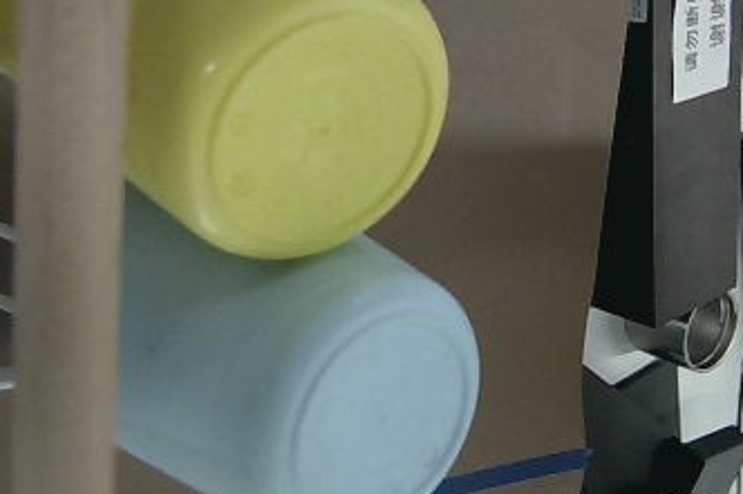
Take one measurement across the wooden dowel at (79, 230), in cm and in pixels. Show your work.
Actual size: about 1.3 cm
Opposite edges: (18, 228), (119, 232)
Size in pixels = sqrt((119 - 18)^2 + (232 - 228)^2) = 101 px
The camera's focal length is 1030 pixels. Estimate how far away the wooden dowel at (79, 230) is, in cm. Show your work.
Distance from the camera = focal length * actual size / size in pixels = 1030 * 1.3 / 101 = 13.3 cm
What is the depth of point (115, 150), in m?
0.14
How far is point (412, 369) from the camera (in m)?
0.21
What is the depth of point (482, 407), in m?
0.46
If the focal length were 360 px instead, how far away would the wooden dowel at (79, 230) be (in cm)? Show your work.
Distance from the camera = focal length * actual size / size in pixels = 360 * 1.3 / 101 = 4.6 cm
